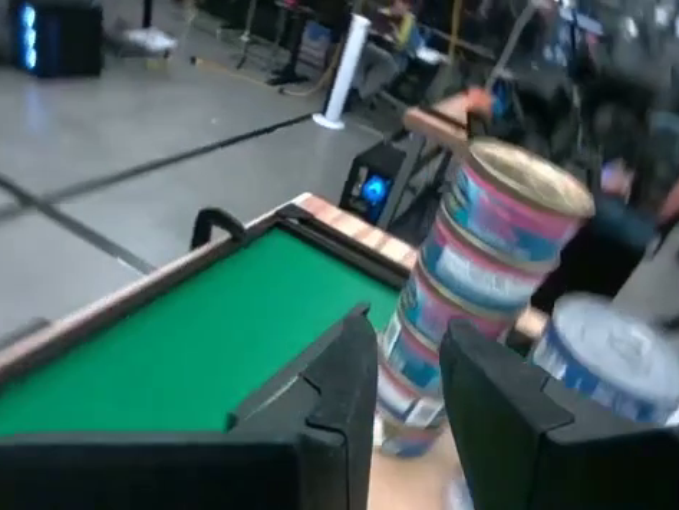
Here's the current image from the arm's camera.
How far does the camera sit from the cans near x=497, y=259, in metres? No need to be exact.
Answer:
0.3 meters.
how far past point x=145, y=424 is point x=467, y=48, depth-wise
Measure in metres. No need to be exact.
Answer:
3.9 meters behind.
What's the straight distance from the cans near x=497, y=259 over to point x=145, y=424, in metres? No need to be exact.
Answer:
Best guess: 0.4 meters.
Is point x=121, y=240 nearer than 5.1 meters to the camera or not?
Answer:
Yes.
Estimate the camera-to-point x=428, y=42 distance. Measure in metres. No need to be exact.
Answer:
The depth is 4.6 meters.
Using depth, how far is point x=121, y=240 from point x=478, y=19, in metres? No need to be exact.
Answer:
About 3.8 meters, straight-line.
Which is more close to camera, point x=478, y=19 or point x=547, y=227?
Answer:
Point x=547, y=227 is closest.
